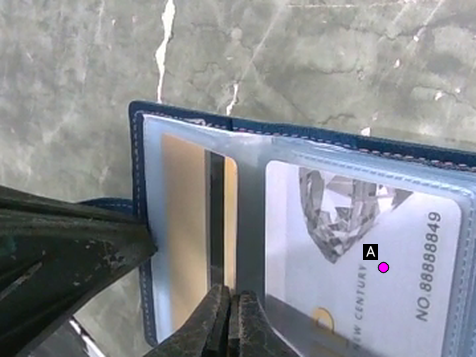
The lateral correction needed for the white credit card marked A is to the right.
